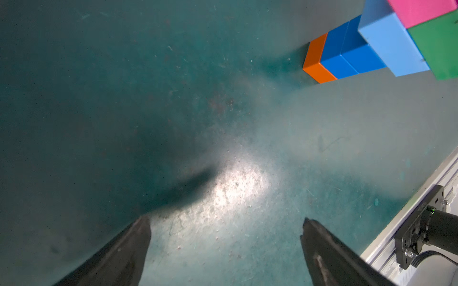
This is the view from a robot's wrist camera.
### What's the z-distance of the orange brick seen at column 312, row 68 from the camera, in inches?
6.1

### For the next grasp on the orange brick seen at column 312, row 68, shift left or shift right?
right

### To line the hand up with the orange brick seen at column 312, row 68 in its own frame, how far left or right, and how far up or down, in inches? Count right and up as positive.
3.3, 3.0

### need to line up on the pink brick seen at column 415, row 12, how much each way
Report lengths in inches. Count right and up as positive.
3.7, 4.1

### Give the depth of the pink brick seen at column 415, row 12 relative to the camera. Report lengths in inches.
3.2

